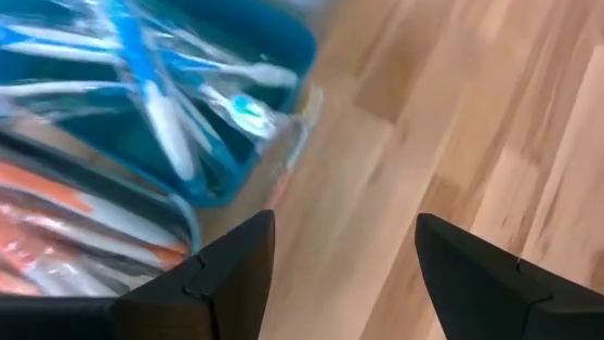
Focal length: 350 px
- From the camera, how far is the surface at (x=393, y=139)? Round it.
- Maybe 27cm.
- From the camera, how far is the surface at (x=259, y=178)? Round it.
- Maybe 26cm.
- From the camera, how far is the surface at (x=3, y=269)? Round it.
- Maybe 18cm.
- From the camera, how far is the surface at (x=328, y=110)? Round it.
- Maybe 28cm.
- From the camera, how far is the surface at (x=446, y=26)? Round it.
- Maybe 30cm.
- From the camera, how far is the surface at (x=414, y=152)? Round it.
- Maybe 27cm.
